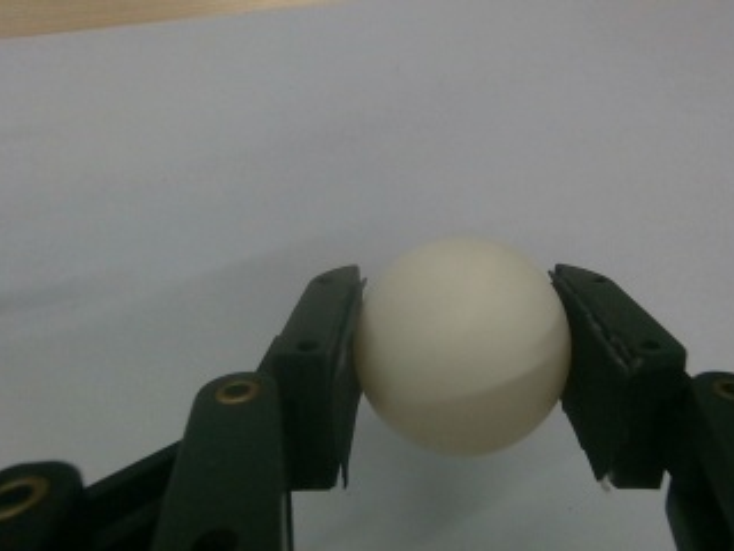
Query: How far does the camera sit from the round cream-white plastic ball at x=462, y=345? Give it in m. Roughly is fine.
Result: about 0.08 m
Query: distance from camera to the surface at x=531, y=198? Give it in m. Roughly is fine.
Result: about 0.19 m
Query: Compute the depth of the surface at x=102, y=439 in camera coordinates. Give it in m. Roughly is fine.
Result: about 0.14 m
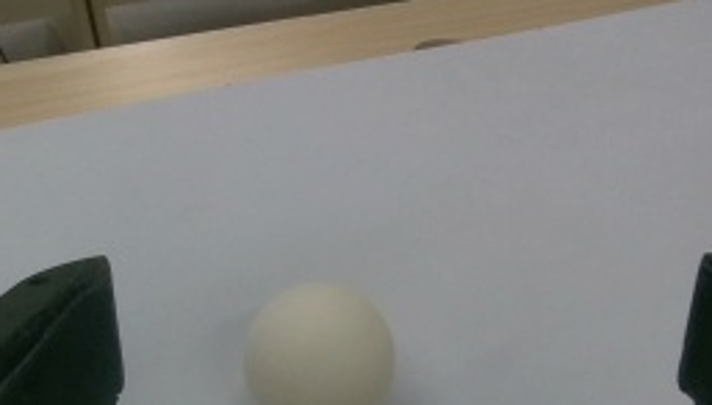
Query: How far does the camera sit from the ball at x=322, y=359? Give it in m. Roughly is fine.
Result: about 0.14 m
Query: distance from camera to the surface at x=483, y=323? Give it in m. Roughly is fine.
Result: about 0.20 m
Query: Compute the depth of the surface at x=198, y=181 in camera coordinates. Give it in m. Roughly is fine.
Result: about 0.24 m
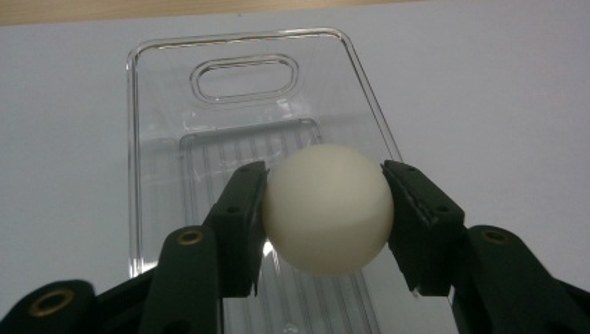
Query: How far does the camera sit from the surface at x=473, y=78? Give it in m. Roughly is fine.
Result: about 0.24 m
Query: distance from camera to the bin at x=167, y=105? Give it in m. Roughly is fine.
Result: about 0.17 m
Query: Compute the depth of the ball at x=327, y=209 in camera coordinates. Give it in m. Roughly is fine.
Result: about 0.08 m
